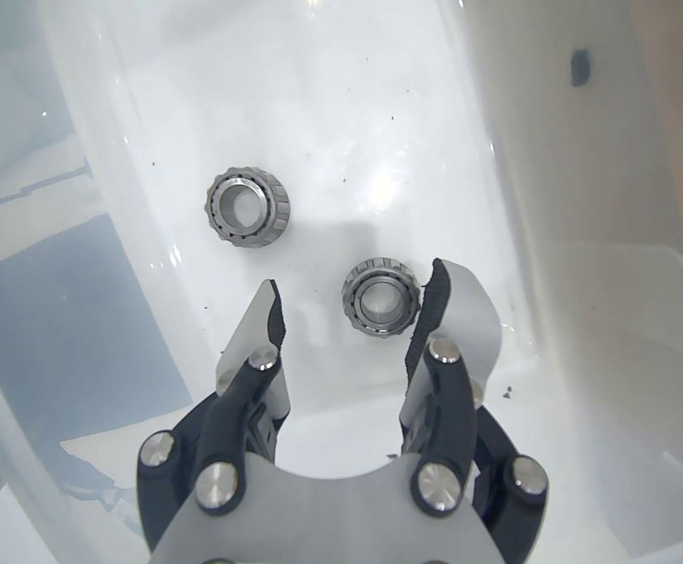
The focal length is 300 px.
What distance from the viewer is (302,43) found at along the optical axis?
13.1cm

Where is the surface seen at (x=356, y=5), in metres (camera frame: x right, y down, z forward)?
(0.007, -0.124, 0.125)

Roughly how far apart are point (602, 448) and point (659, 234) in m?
0.120

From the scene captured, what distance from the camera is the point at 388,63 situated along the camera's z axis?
0.129 m

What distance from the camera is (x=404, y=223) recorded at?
14.3 cm

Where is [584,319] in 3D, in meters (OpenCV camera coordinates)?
(0.104, 0.016, 0.121)

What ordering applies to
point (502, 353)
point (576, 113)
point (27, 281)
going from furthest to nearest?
1. point (27, 281)
2. point (502, 353)
3. point (576, 113)

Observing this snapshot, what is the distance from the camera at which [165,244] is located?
15.7 centimetres

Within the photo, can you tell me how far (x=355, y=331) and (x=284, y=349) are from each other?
40 mm

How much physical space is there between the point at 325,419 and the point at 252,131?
0.157 m

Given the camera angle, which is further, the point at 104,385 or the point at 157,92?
the point at 104,385

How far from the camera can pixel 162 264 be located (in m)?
0.159

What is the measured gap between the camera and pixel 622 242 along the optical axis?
3.56 inches

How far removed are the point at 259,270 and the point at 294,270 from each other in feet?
0.062

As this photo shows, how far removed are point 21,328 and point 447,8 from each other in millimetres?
304

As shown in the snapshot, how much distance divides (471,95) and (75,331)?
0.255m

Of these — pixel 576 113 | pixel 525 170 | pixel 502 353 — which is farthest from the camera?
pixel 502 353

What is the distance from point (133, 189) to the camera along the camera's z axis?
15.2 cm

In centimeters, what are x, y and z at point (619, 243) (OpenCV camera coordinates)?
(9.2, -1.3, 9.2)

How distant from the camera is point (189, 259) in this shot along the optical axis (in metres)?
0.157

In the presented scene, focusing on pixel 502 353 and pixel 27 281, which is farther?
pixel 27 281

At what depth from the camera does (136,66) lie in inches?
5.49

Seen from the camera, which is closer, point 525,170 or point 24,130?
point 525,170
